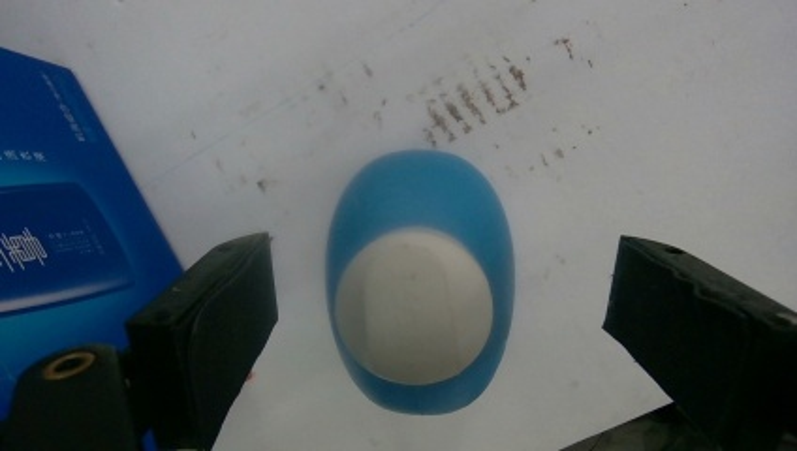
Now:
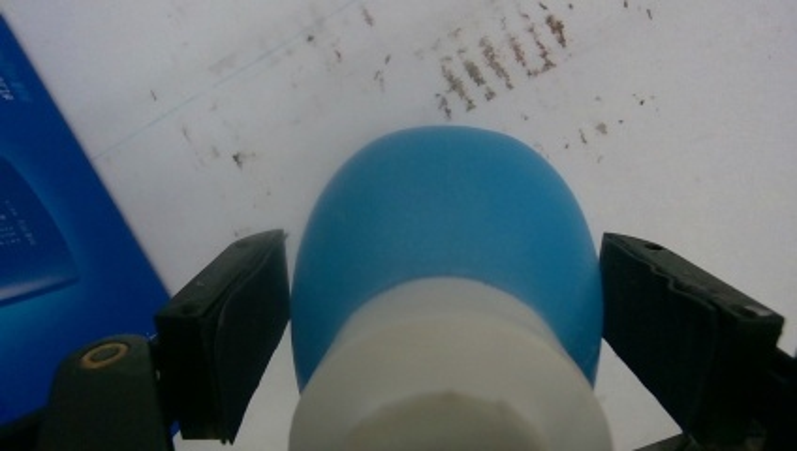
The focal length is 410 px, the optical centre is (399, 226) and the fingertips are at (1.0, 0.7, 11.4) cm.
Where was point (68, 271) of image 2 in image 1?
[126, 277]
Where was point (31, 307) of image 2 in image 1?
[97, 304]
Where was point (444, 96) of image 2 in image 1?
[430, 131]
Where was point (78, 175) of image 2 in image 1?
[130, 200]
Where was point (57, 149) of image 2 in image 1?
[115, 179]
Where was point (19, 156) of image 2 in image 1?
[90, 185]
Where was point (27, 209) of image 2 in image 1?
[97, 226]
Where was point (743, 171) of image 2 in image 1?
[676, 185]
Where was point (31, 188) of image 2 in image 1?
[98, 210]
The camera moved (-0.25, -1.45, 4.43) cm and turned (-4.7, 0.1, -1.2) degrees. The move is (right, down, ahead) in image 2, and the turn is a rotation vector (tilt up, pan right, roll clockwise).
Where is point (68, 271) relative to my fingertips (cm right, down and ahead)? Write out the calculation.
Same point in image 1: (126, 277)
Lens distortion: small
Corrected for the turn = (126, 277) rotated by (4.7, -0.1, 1.2) degrees = (126, 237)
Shift in x = 126 - 68 = 58 px
Pixels from centre = 126 - 399 = -273 px
Depth = (focal length * move right - pixels from centre * move ahead) / shift = (410 * (-0.25) - (-273) * 4.43) / 58 = (-102.5 - (-1209.39)) / 58 = 1106.89 / 58 = 19.1 cm
Right of the camera ~ -15.6 cm
Down from the camera ~ 2.2 cm
From the fingertips = (right, down, depth) - fingertips = (-15.6, 2.2, 19.1) - (1.0, 0.7, 11.4) = (-16.6, 1.5, 7.7) cm
Between the fingers? no
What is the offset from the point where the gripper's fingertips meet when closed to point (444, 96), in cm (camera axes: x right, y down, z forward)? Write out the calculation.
Same point in image 1: (430, 131)
Lens distortion: small
Corrected for the turn = (430, 131) rotated by (4.7, -0.1, 1.2) degrees = (432, 95)
Shift in x = 432 - 444 = -12 px
Pixels from centre = 432 - 399 = 33 px
Depth = (focal length * move right - pixels from centre * move ahead) / shift = (410 * (-0.25) - 33 * 4.43) / (-12) = (-102.5 - 146.19) / (-12) = -248.69 / (-12) = 20.7 cm
Right of the camera = (x - centre x) * depth / focal length = (444 - 399) * 20.7 / 410 = 2.3 cm
Down from the camera = (y - centre y) * depth / focal length = (96 - 226) * 20.7 / 410 = -6.6 cm
From the fingertips = (right, down, depth) - fingertips = (2.3, -6.6, 20.7) - (1.0, 0.7, 11.4) = (1.3, -7.3, 9.3) cm
Between the fingers? no
